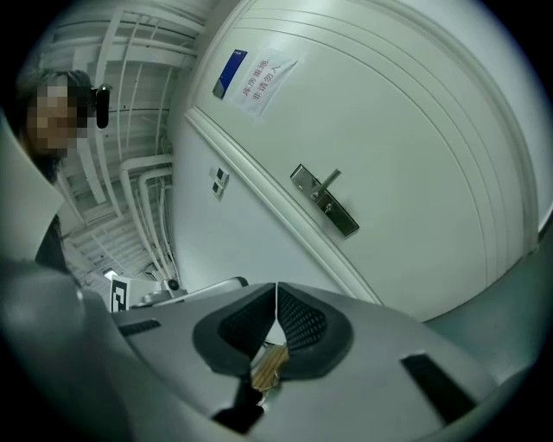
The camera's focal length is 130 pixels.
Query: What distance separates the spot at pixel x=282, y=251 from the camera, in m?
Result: 0.693
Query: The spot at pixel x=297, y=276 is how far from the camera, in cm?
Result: 70.8
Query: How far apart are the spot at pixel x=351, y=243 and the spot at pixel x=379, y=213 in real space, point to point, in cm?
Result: 16.5
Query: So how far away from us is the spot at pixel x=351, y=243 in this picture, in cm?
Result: 48.9
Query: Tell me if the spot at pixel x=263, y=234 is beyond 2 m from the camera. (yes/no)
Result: No.
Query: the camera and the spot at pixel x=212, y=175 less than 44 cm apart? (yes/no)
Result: No.
